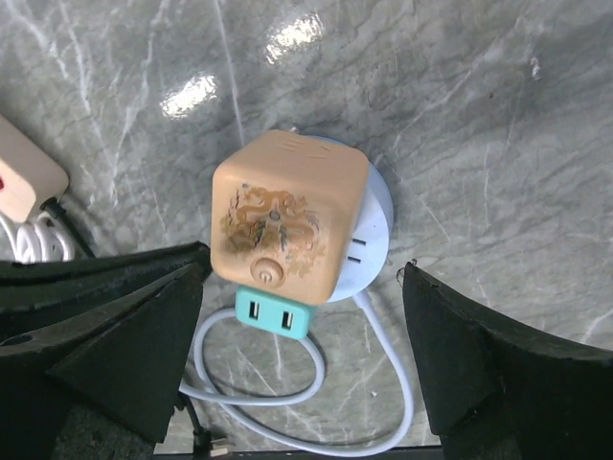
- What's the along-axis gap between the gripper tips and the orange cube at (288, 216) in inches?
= 0.6
